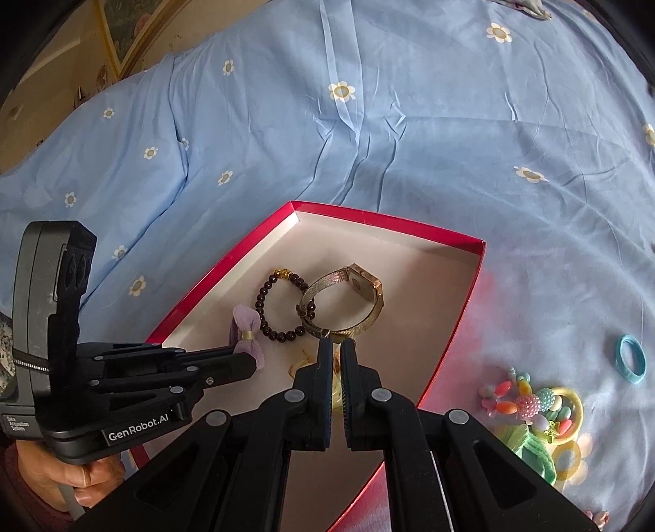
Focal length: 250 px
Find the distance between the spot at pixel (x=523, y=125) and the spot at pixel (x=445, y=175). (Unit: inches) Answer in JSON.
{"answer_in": 7.2}
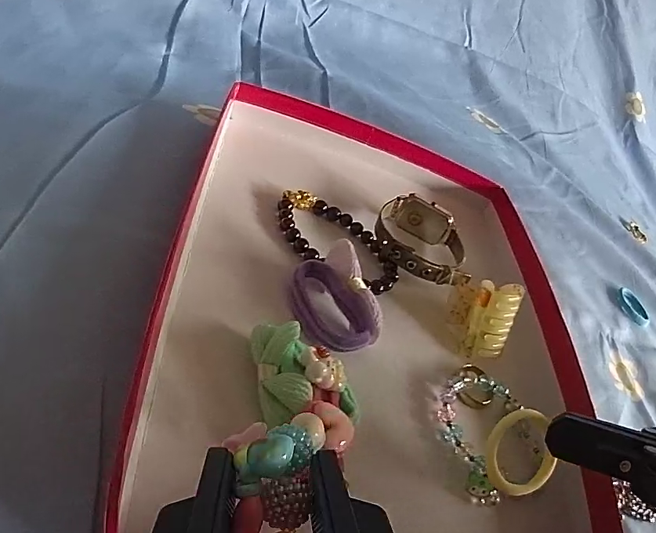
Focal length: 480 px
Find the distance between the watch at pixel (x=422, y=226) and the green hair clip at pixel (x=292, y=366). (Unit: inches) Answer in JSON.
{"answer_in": 6.0}
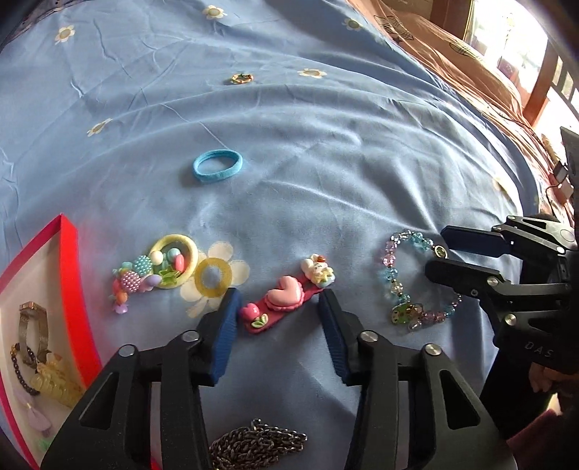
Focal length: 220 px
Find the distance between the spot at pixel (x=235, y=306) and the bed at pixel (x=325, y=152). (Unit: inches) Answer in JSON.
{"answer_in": 5.6}
